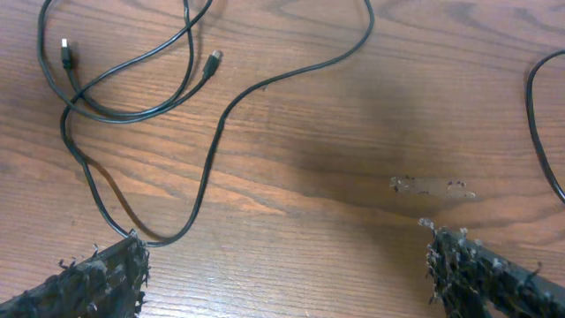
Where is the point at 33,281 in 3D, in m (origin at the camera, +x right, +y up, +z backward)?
(-0.215, -0.108, -0.248)

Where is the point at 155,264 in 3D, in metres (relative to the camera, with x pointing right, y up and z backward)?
(-0.110, -0.095, -0.253)

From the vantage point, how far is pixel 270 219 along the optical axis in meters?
0.266

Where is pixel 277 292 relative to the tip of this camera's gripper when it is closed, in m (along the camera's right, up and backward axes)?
(-0.002, -0.082, -0.152)

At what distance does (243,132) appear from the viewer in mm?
295

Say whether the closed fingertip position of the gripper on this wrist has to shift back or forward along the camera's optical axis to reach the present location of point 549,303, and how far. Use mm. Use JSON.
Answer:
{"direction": "back", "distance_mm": 41}

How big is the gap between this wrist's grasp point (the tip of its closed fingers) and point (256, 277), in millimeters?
172

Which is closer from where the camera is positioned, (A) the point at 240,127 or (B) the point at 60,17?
(A) the point at 240,127

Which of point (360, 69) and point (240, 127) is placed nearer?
point (240, 127)

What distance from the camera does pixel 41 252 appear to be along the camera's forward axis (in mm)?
256

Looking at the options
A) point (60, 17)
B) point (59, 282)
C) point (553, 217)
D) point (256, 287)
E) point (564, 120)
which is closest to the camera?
point (59, 282)

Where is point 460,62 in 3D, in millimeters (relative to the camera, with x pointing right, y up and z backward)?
(206, 109, -324)

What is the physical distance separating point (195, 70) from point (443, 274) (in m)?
0.304

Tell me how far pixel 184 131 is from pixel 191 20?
13.1 cm

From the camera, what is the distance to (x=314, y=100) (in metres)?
0.307

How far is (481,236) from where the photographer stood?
0.861ft

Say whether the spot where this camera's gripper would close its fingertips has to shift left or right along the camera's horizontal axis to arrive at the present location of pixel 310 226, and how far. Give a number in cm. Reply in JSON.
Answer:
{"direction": "right", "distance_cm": 2.8}

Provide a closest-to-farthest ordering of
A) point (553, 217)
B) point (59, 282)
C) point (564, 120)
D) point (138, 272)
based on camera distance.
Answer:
point (59, 282) → point (138, 272) → point (553, 217) → point (564, 120)

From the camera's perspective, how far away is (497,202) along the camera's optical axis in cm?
27.3

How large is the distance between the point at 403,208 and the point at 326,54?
0.187 meters

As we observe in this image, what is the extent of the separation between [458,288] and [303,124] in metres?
0.231

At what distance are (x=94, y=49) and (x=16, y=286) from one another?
0.822 ft

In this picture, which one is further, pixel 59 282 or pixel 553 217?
pixel 553 217

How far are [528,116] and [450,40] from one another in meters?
0.118

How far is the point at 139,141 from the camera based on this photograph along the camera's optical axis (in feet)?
0.953

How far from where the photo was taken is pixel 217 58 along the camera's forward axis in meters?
0.315

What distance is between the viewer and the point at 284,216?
0.877 ft
